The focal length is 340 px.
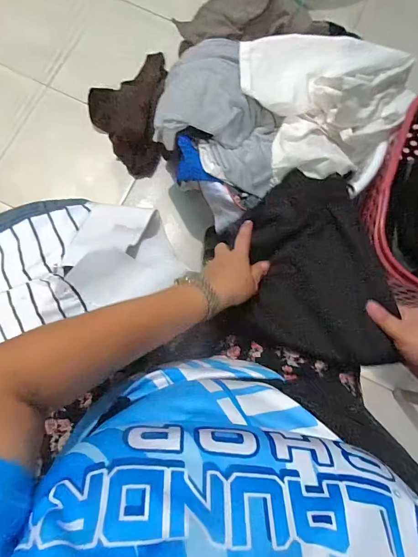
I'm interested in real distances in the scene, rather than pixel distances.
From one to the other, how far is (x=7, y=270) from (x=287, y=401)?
0.369m

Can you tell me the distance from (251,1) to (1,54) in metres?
1.204

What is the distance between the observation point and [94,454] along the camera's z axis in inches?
8.68

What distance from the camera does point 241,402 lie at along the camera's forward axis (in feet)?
1.015

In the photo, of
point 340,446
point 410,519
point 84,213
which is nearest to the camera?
point 410,519

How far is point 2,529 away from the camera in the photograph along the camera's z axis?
0.601 ft

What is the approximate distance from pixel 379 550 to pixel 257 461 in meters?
0.078

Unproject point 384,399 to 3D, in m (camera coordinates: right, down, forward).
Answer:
(0.492, 0.342, 0.970)

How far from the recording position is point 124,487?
0.200 m

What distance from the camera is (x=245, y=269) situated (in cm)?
43.9

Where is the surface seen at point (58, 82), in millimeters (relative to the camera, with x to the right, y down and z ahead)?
(-485, -634, 1111)

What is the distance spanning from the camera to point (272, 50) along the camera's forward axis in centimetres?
69.0

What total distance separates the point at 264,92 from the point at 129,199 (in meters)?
0.520

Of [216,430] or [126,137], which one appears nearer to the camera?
[216,430]

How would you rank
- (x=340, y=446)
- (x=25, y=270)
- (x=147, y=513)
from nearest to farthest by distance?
(x=147, y=513)
(x=340, y=446)
(x=25, y=270)

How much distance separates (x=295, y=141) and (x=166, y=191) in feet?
1.471

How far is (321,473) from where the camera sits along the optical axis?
0.225 metres

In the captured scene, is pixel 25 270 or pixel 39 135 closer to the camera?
pixel 25 270

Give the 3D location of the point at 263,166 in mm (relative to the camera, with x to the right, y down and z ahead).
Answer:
(114, -234, 721)

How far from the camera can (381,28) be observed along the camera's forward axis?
3.660 feet

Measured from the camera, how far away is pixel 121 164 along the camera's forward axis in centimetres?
105.3

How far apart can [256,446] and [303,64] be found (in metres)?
0.731

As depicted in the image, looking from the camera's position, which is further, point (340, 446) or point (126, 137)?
point (126, 137)
